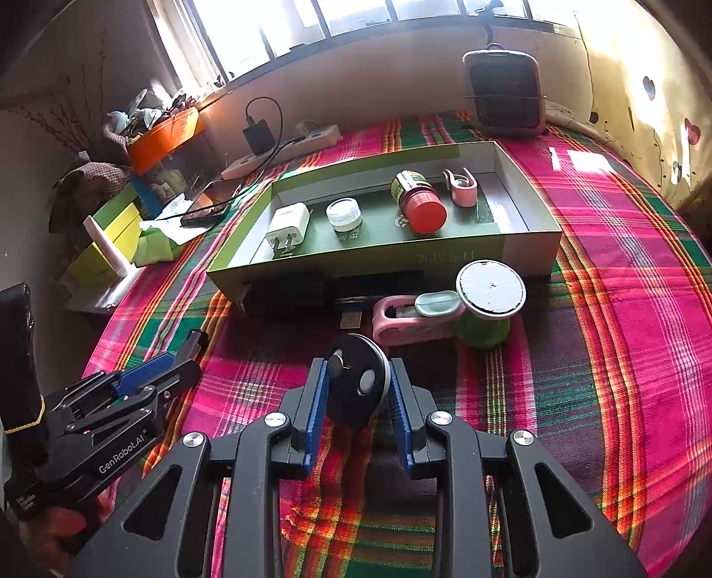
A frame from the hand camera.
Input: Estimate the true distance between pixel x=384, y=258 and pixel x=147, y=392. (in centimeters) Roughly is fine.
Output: 16
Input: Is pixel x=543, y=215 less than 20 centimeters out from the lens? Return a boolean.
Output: true
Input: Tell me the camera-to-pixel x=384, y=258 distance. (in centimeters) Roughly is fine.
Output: 15
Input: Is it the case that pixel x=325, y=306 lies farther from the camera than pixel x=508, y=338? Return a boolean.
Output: true
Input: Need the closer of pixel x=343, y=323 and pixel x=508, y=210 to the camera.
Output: pixel x=343, y=323
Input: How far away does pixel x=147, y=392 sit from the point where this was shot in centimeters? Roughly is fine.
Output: 12
